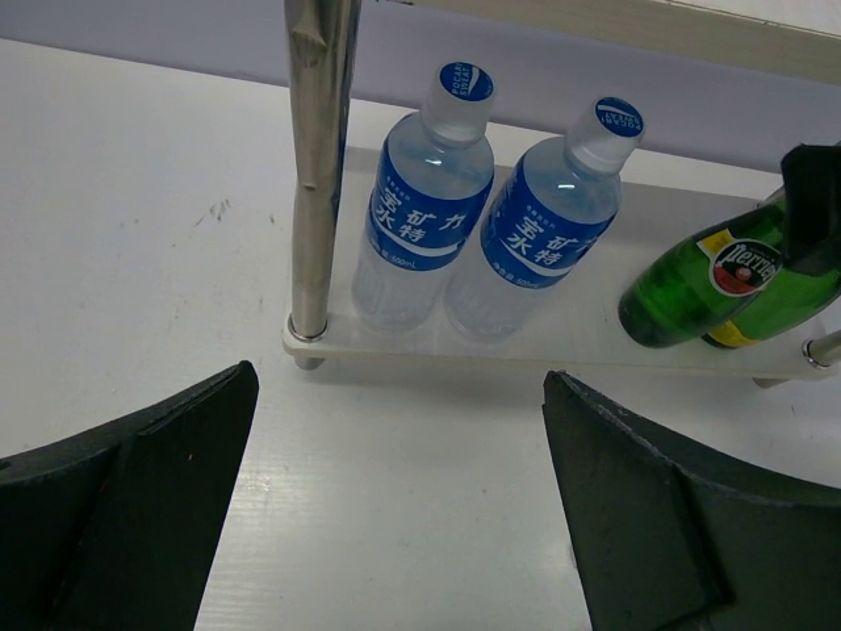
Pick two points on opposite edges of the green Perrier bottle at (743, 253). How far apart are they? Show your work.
Real size ≈ 5.0 cm
Edge pixels: (719, 224), (767, 283)
Apparent size = √((767 − 719)² + (283 − 224)²) = 76 px
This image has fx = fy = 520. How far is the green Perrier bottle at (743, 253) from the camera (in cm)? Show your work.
Distance = focal length × real size ÷ apparent size = 520 × 5.0 ÷ 76 = 34.2 cm
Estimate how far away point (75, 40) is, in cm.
52.0
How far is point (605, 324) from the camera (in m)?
0.438
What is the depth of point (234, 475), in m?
0.134
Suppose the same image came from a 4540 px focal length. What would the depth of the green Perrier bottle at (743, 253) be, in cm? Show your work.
Distance = focal length × real size ÷ apparent size = 4540 × 5.0 ÷ 76 = 298.7 cm
